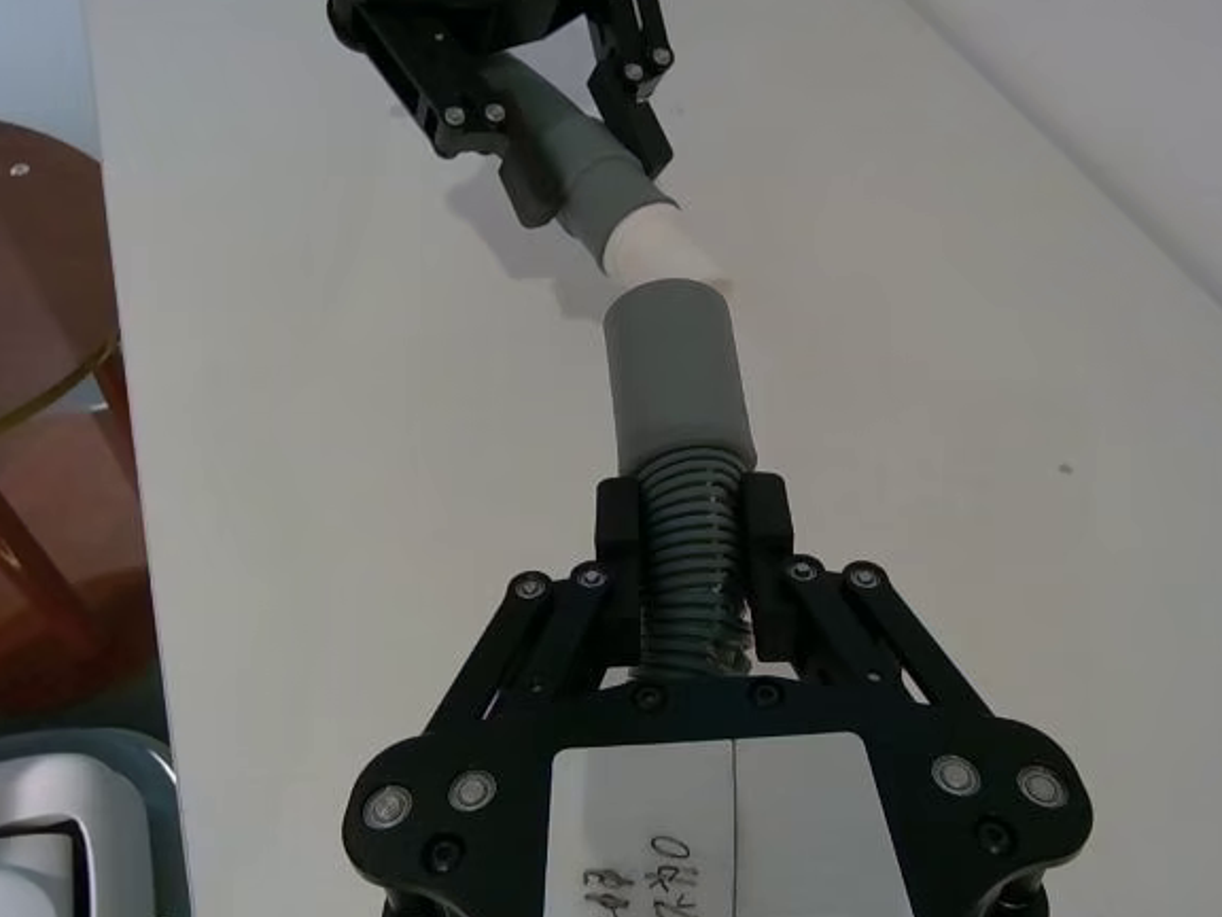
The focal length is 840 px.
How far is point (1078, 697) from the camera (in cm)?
25.7
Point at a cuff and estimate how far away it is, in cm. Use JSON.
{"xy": [675, 372], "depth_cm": 17.4}
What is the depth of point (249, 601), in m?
0.250
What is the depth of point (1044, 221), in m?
0.387
